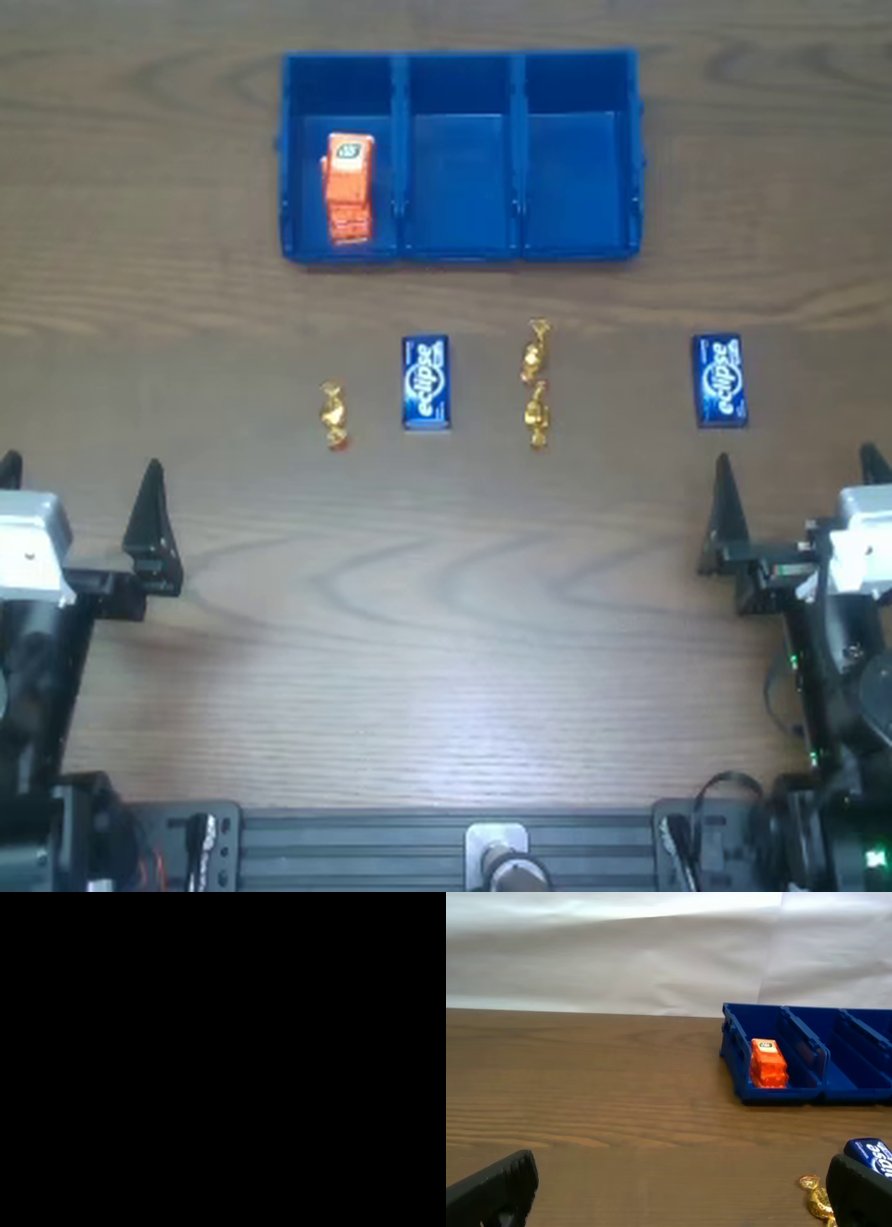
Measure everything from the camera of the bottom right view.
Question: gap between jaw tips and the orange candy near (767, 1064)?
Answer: 33.4 cm

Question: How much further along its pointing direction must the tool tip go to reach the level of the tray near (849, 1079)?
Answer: 34.0 cm

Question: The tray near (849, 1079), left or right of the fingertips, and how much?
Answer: right: 24.3 cm

